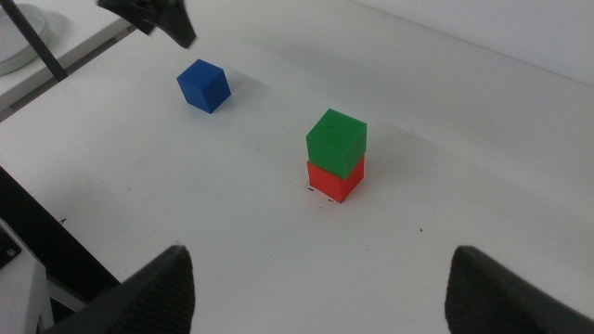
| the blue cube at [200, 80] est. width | 68 mm |
